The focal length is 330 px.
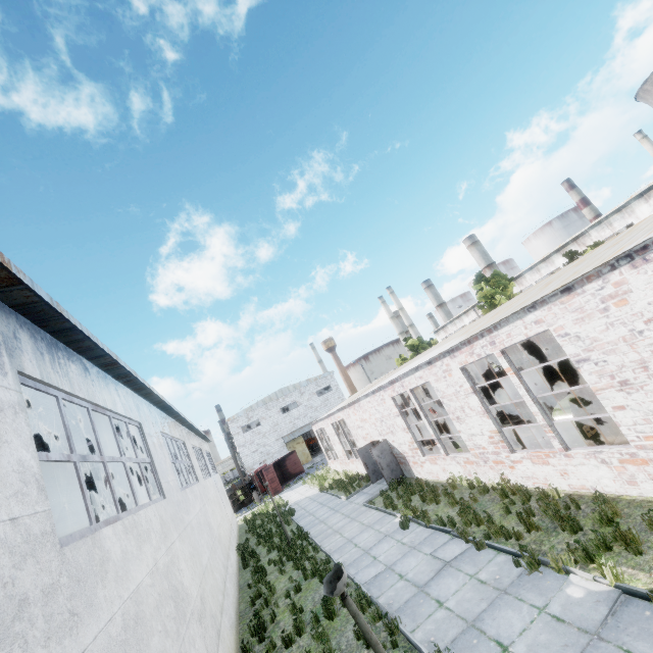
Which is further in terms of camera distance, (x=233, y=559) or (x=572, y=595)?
(x=233, y=559)

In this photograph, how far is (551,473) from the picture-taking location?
958cm

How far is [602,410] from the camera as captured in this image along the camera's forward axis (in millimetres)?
13219

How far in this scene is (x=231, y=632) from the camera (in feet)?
32.0

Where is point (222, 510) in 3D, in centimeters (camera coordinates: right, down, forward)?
(-672, 1195, 2119)

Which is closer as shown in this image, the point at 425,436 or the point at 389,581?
the point at 389,581

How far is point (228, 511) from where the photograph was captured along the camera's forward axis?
24578mm

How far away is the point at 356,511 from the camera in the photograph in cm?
1681

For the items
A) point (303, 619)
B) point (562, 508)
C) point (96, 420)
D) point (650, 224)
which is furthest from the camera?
point (96, 420)

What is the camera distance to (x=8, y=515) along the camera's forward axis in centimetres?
289

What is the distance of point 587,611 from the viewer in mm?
5543

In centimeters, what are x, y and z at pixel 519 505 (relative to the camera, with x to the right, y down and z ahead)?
(578, 536, 977)

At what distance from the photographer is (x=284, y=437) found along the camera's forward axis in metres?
49.9

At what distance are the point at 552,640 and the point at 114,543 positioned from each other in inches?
280

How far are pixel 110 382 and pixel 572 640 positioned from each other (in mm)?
10002

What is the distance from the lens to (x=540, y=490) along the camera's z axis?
1002 centimetres

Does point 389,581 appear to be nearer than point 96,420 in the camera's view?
Yes

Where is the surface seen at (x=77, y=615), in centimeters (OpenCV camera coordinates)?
(-249, 289, 326)

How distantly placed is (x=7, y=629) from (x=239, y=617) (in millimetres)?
12635

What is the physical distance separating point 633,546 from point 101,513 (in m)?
35.0

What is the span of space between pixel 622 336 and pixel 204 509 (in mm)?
15385

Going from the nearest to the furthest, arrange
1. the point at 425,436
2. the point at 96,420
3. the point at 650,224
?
the point at 650,224 < the point at 96,420 < the point at 425,436

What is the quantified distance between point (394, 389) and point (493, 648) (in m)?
10.5
